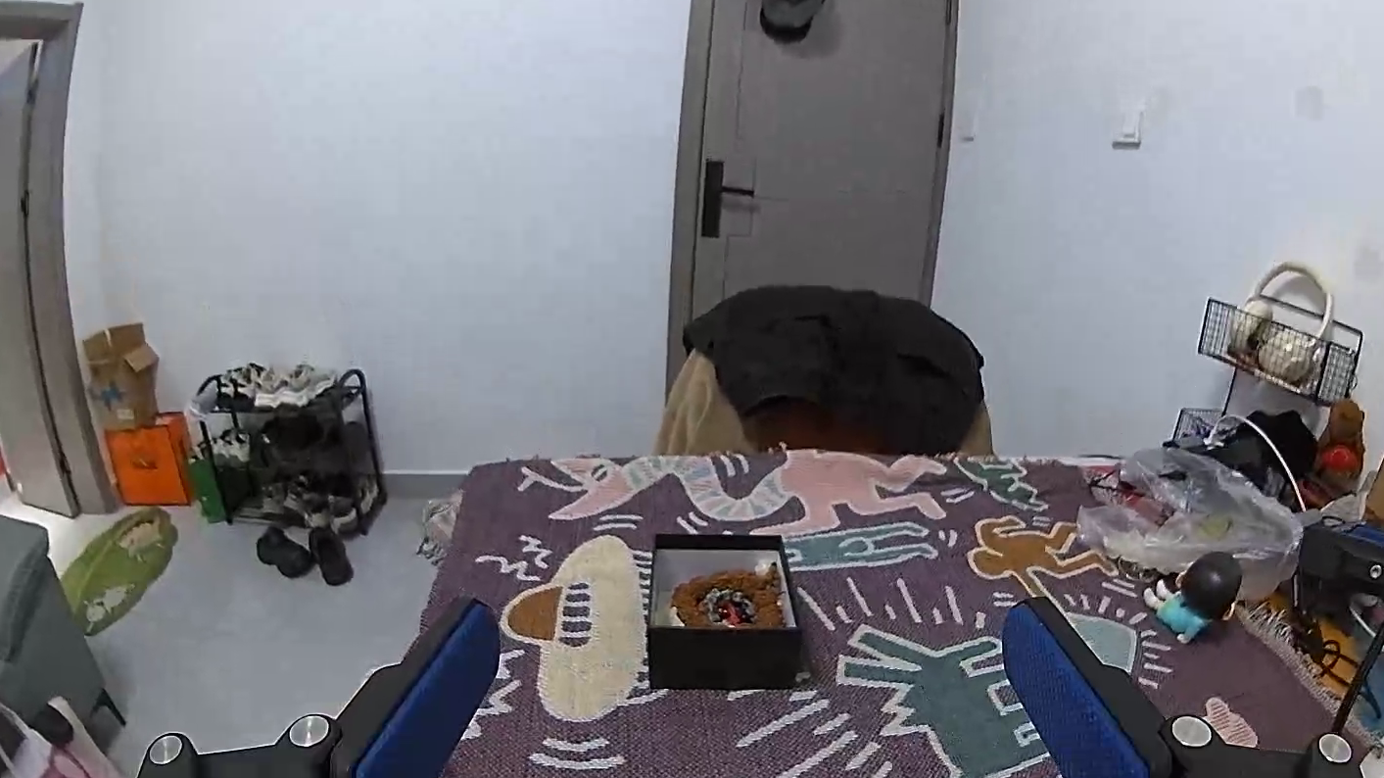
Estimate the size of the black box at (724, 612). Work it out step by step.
Physical size ~ 10.9 cm
Endpoints: (648, 612), (796, 612)
Apparent size = 796 - 648 = 148 px
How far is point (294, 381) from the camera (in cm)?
147.0
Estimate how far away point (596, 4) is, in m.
1.425
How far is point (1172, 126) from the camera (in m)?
0.896
